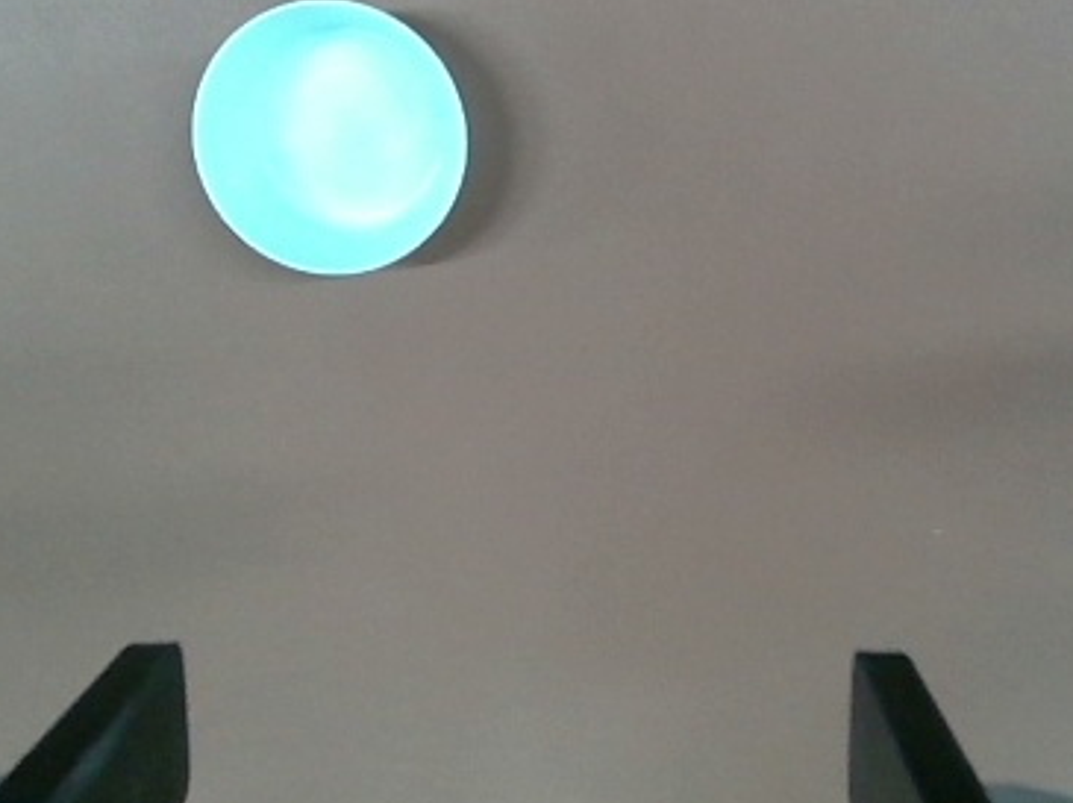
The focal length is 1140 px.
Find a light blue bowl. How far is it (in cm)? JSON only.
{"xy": [324, 113], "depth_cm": 52.8}
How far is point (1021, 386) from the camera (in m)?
0.549
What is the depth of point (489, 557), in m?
0.577
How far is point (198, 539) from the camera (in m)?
0.580
